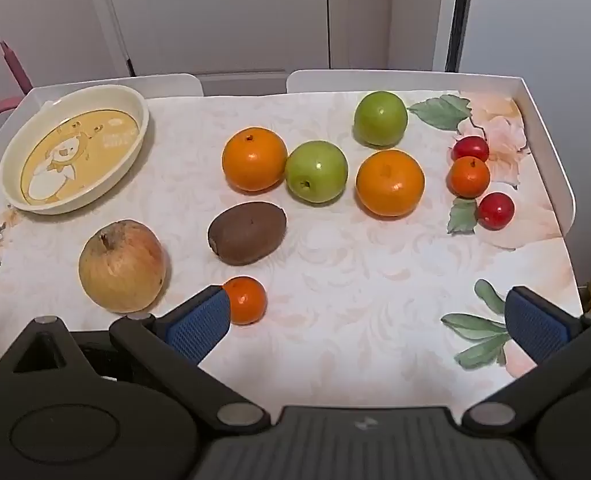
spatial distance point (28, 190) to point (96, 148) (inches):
3.9
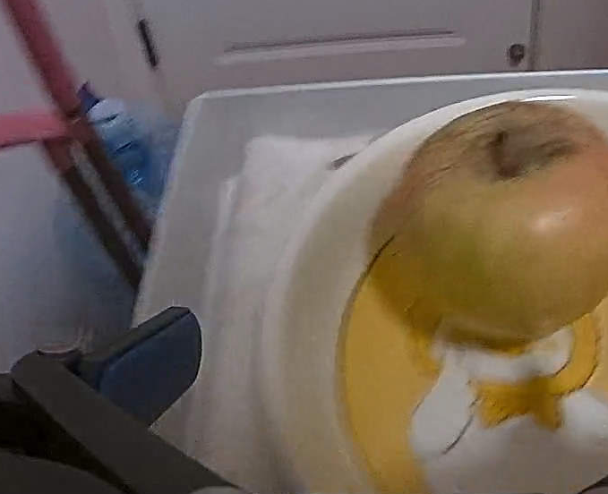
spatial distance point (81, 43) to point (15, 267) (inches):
17.4
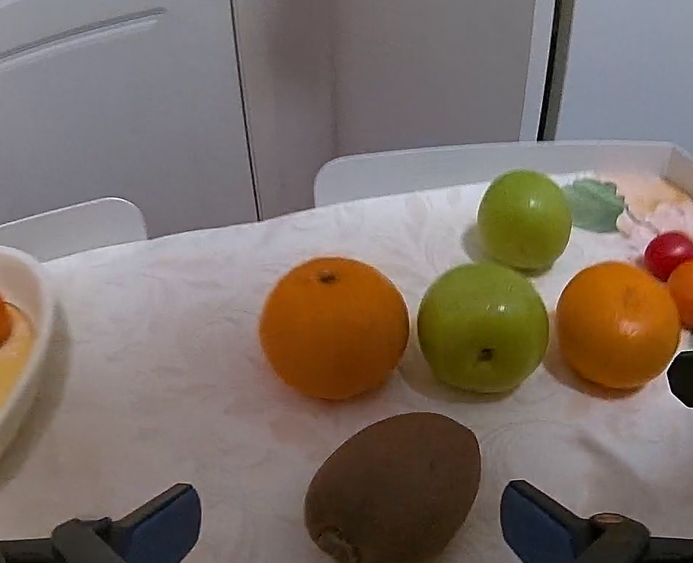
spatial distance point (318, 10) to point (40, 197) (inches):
29.1
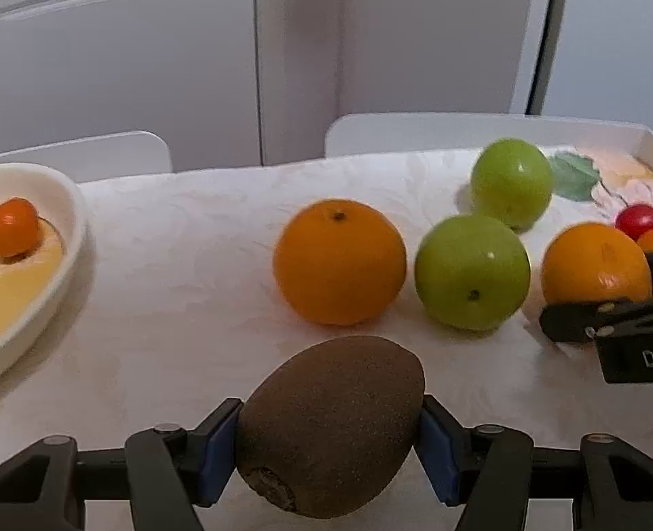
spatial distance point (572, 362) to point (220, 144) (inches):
45.4
